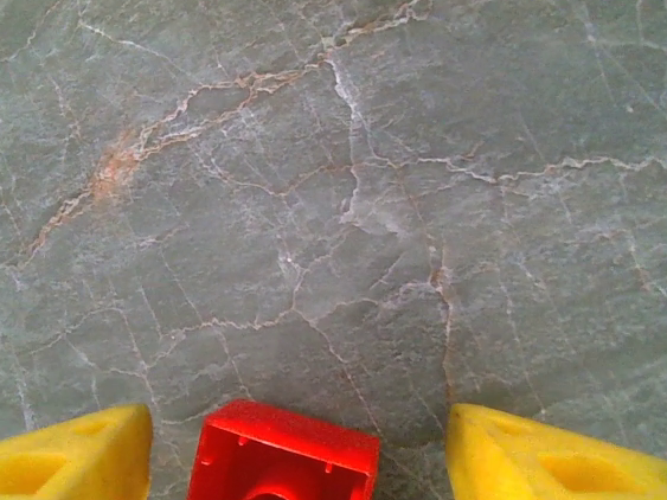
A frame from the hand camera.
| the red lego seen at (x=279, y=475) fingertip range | 0.4 in |
